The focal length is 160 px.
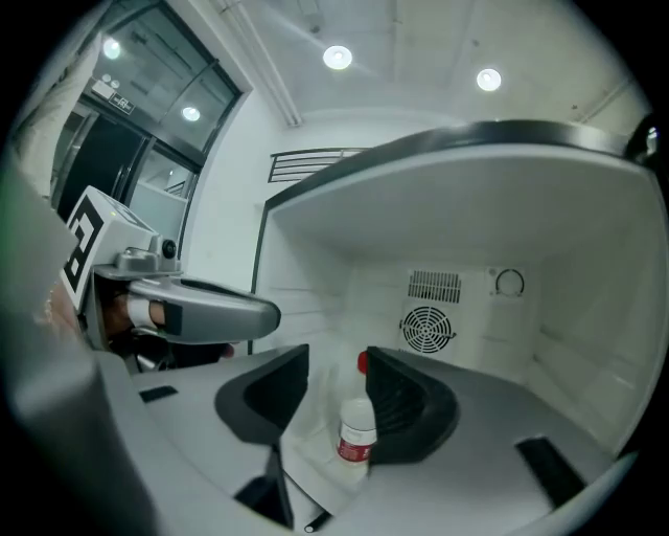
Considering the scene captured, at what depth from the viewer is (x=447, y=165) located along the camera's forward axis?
72 mm

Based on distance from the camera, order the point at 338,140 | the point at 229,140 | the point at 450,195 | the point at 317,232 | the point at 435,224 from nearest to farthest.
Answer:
1. the point at 450,195
2. the point at 435,224
3. the point at 317,232
4. the point at 229,140
5. the point at 338,140

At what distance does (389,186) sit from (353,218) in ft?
0.22

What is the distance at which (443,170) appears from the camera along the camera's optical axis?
0.251ft

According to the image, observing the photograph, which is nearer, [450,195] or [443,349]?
[450,195]

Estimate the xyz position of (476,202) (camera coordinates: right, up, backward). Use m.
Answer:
(0.106, 0.050, -0.090)

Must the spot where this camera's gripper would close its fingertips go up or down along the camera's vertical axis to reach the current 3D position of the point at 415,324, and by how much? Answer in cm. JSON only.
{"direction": "down", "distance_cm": 4.2}

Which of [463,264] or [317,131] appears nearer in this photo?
[463,264]

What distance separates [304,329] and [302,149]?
4.07 m

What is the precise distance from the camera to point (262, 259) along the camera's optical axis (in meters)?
0.21

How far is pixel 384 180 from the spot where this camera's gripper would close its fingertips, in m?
0.12

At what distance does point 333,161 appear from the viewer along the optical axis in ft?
9.47

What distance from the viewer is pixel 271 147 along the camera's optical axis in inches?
116.94

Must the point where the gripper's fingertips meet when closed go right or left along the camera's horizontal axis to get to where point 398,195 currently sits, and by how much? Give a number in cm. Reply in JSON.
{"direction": "right", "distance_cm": 5.7}

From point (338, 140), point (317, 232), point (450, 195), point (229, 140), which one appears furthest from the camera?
point (338, 140)

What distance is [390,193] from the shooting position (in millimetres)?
114

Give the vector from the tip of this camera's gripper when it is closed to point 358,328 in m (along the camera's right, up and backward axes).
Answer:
(0.053, -0.077, -0.221)

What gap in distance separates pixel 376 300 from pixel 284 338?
0.615 ft

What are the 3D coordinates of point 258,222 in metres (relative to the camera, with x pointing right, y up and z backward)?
(-1.743, 1.026, -3.213)

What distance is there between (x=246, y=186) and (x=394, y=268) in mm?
3380

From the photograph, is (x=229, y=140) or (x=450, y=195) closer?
(x=450, y=195)

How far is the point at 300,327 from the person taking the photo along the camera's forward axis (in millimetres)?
259

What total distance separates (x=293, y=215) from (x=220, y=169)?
2962mm

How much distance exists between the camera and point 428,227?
150mm

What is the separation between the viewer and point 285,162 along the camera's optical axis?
119.64 inches

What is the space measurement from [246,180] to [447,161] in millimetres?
3501

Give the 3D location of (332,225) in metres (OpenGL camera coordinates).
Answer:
(-0.005, 0.057, -0.202)
